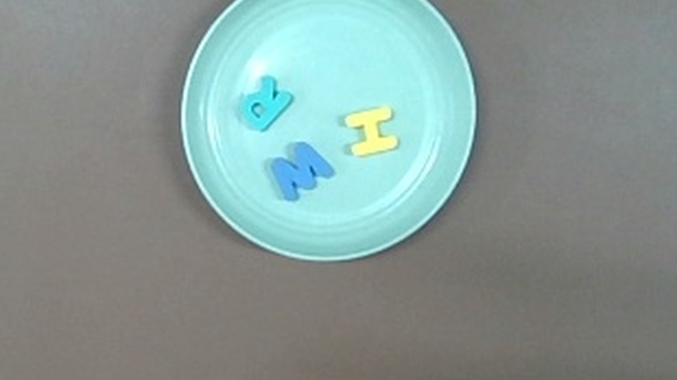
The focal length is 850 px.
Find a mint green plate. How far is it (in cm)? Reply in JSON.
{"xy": [346, 40], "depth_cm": 58.6}
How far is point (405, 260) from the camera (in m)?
0.619
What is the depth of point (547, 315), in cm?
62.1
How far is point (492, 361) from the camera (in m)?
0.629
